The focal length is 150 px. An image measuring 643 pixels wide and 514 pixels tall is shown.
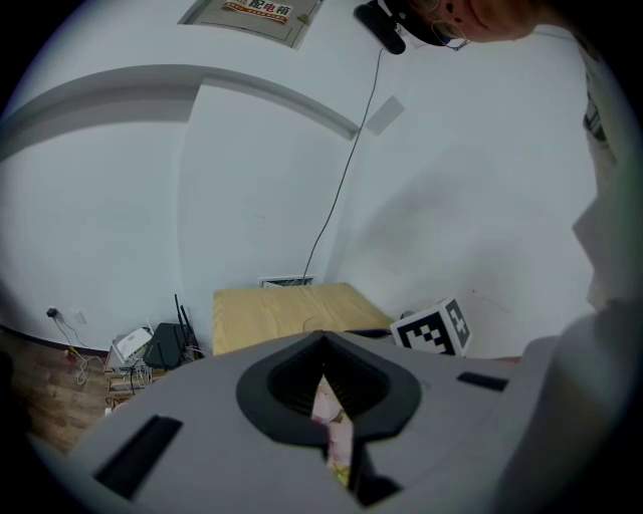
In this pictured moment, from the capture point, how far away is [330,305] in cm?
58.8

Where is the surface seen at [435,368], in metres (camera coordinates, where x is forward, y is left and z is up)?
(0.052, -0.054, -0.053)

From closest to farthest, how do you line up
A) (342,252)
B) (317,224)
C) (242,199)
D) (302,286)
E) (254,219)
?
1. (242,199)
2. (254,219)
3. (302,286)
4. (317,224)
5. (342,252)

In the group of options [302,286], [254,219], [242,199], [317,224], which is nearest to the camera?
[242,199]

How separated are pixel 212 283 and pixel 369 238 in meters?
0.747

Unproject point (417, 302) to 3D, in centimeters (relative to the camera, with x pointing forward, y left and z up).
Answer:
(52.0, -37.1, -17.9)

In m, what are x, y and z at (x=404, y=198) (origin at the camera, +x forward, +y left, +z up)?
(0.552, -0.336, 0.239)

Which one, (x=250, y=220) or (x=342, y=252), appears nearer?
(x=250, y=220)

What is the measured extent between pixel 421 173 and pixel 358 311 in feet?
2.019

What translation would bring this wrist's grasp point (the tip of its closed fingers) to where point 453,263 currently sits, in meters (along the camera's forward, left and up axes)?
(0.306, -0.435, 0.031)

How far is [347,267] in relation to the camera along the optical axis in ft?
2.710

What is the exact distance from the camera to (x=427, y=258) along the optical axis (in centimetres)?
49.1

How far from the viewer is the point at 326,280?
87.1 centimetres

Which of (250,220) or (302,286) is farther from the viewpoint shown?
(302,286)

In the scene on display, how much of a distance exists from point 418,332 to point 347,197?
68.2cm

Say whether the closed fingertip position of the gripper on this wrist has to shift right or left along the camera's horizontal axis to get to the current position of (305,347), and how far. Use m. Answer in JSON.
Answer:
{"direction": "left", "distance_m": 0.018}

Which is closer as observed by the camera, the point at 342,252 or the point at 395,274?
the point at 395,274

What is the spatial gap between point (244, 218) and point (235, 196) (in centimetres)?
9.2

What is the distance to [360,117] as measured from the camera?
534 mm

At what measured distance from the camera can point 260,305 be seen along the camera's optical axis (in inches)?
18.59

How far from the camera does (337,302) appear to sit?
62.2 centimetres

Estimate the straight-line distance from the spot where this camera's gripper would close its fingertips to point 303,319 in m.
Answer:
0.403

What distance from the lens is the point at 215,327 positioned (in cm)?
33.6

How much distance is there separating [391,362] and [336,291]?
651mm

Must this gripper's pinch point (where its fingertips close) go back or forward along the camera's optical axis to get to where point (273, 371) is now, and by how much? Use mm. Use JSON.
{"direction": "back", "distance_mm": 53}

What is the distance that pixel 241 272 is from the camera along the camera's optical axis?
0.634 m

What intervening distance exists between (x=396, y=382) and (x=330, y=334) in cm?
5.9
